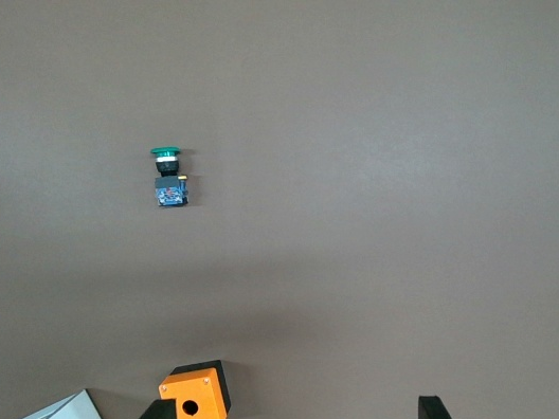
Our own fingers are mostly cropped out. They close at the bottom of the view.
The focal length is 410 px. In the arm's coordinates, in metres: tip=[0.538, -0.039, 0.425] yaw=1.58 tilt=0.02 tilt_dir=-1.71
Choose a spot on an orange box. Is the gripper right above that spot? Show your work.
Orange box: at (196, 398)
Going straight down, the gripper lands at: (322, 263)
Gap right in the image ≈ -0.173 m
Gap up in the image ≈ -0.176 m
Image right, in the arm's axes = (cos(yaw), sin(yaw)) = (cos(1.58), sin(1.58)) = (-0.009, 1.000)
Image up, in the arm's axes = (-sin(yaw), cos(yaw)) = (-1.000, -0.009)
Move = gap right × image right + gap up × image up = -0.173 × (-0.009, 1.000) + (-0.176) × (-1.000, -0.009) = (0.178, -0.171) m
Goal = tip + move = (0.538, -0.039) + (0.178, -0.171) = (0.716, -0.210) m
Length of the move = √(0.178² + (-0.171)²) = 0.247 m
Lined up (within 0.02 m)? 0.247 ≥ 0.02, so no
